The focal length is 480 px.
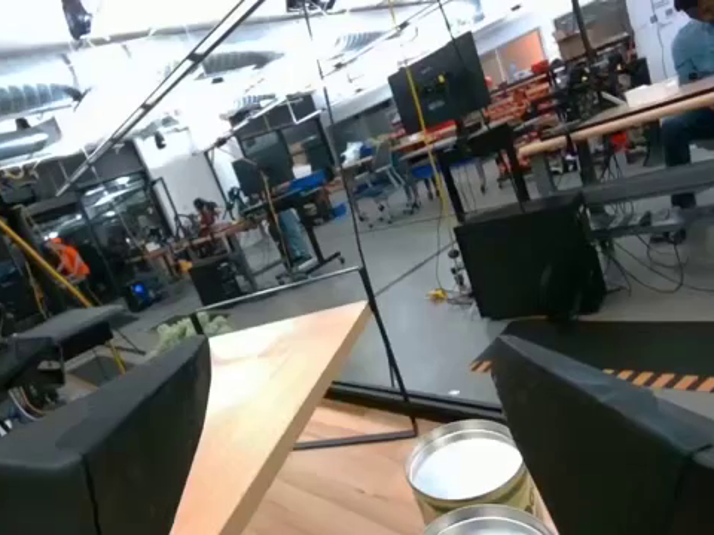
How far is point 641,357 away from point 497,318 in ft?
2.624

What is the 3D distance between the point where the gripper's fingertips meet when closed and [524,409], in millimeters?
36

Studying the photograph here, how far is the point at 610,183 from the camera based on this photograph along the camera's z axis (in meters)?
2.472

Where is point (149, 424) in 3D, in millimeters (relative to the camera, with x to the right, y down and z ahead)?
(-32, 24, 72)

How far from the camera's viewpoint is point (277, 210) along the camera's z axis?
464.5 cm

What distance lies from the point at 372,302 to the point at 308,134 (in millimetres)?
4655

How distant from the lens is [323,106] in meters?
4.828

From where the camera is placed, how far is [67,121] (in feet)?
14.195

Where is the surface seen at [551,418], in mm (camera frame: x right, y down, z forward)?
(34, 27, 88)

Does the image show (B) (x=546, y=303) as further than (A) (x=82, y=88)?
No

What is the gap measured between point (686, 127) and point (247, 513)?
261.8 cm

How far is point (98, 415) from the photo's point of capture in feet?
0.212

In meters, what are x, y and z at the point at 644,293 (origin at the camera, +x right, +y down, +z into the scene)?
(1.361, 0.125, 2.406)

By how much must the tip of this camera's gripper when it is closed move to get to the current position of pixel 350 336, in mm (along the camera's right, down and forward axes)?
(-7, 37, 281)

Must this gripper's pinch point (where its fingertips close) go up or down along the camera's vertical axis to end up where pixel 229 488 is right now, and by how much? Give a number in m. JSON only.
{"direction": "down", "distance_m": 0.089}

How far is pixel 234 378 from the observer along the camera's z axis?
376 millimetres

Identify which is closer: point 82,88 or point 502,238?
point 502,238

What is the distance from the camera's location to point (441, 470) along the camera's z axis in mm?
281

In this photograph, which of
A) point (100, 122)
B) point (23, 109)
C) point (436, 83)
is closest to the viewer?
point (436, 83)

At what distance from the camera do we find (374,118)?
495.7 centimetres

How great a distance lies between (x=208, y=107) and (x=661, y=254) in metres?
4.080

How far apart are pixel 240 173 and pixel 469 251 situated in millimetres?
2726

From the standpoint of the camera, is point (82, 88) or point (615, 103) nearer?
point (615, 103)

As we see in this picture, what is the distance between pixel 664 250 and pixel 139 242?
441.5 cm

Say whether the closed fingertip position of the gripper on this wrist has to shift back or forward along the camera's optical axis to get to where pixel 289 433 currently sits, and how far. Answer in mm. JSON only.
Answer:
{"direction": "forward", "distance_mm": 163}

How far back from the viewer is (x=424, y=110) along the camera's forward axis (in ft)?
9.488

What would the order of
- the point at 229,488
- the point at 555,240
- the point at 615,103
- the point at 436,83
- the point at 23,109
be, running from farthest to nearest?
the point at 23,109 → the point at 436,83 → the point at 615,103 → the point at 555,240 → the point at 229,488
